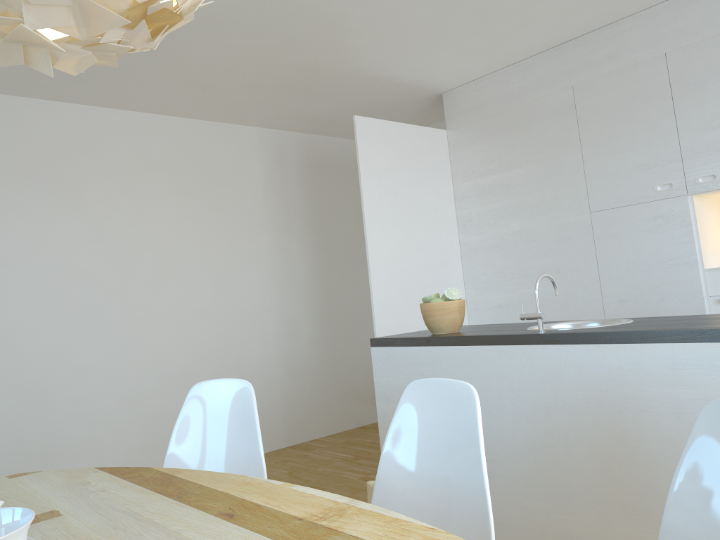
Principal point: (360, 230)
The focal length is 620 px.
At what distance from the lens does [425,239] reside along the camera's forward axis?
4579 mm

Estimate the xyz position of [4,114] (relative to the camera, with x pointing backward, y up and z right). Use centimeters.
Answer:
(-409, 76, -234)

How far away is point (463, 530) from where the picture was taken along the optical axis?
1.51 m

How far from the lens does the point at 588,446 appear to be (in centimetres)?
210

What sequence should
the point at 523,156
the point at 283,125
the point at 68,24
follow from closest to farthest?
the point at 68,24, the point at 523,156, the point at 283,125

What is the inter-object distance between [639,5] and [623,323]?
7.43ft

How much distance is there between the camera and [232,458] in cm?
214

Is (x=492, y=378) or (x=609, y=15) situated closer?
(x=492, y=378)

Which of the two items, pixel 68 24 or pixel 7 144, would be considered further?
pixel 7 144

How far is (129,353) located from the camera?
4392 mm

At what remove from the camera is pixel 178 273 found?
472 centimetres

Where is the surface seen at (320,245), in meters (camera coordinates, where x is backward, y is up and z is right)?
(-5.66, -0.14, -0.35)

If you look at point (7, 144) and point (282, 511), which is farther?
point (7, 144)

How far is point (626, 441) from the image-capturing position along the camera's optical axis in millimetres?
2004

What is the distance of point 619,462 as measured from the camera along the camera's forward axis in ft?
6.63

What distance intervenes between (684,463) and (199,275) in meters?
4.12

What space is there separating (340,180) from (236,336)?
1.82m

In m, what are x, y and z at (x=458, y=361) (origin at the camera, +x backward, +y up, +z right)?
(-2.53, -0.53, 0.40)

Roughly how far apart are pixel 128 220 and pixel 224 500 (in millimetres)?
3520

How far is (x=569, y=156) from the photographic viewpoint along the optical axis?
4.13 meters

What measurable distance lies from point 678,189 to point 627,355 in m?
1.99

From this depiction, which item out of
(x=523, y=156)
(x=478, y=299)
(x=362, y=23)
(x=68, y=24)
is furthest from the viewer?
(x=478, y=299)

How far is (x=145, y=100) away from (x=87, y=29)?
3663mm
